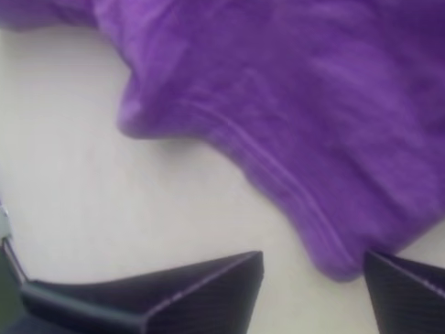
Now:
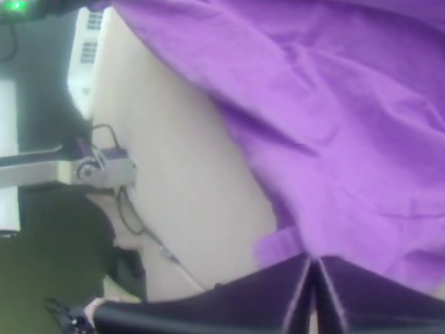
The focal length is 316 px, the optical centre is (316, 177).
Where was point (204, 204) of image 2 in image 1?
[65, 267]
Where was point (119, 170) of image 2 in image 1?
out of view
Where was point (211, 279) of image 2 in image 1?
out of view
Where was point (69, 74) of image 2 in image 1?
out of view
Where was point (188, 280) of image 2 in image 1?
out of view
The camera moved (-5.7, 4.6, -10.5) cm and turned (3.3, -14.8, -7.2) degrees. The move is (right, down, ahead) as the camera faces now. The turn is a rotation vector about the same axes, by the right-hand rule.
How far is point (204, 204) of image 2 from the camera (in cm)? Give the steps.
Match in image 1: (65, 267)
Lens distortion: too large to triangulate
Estimated depth ≈ 41.2 cm
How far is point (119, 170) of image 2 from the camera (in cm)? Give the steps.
Match in image 1: out of view, so can't triangulate
Estimated depth ≈ 51.2 cm
